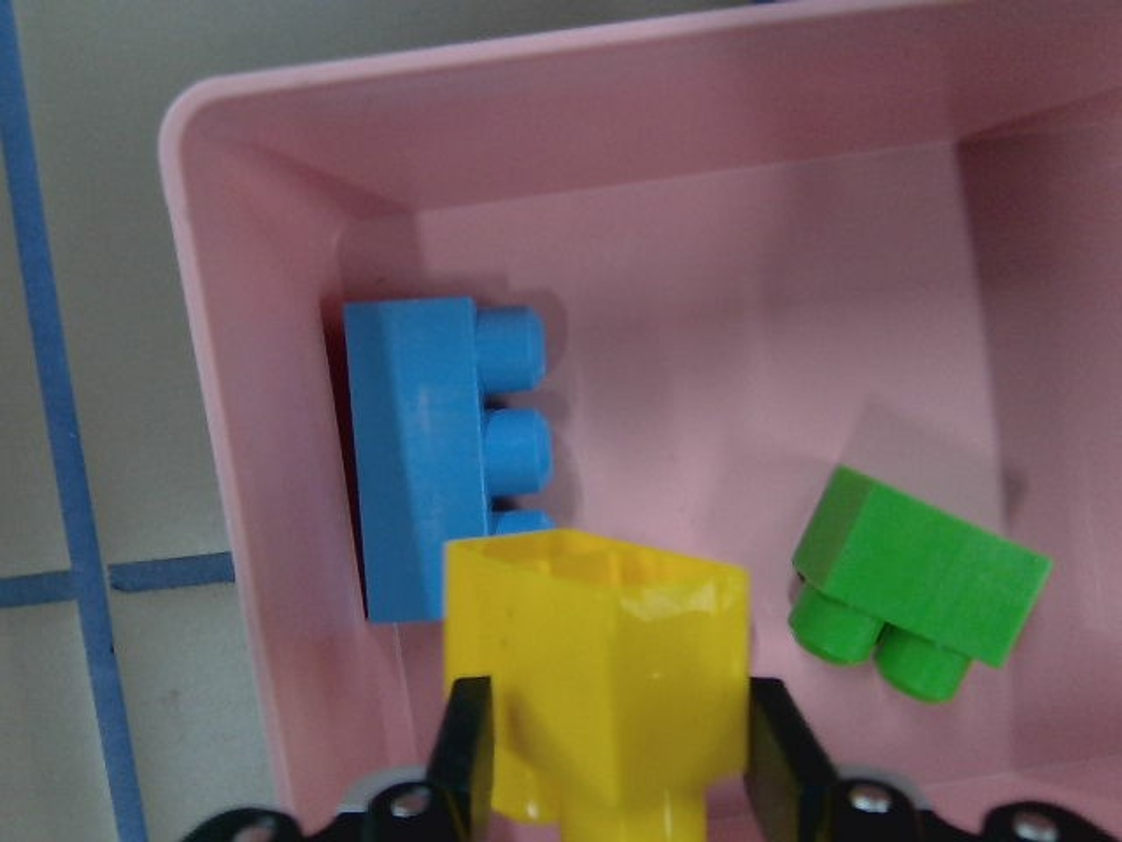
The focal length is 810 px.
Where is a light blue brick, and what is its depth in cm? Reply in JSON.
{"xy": [423, 456], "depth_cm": 23.9}
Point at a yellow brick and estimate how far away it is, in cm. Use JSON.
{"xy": [596, 674], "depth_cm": 13.1}
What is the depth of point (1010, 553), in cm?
24.6
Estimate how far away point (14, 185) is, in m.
0.263
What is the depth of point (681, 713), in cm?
13.4
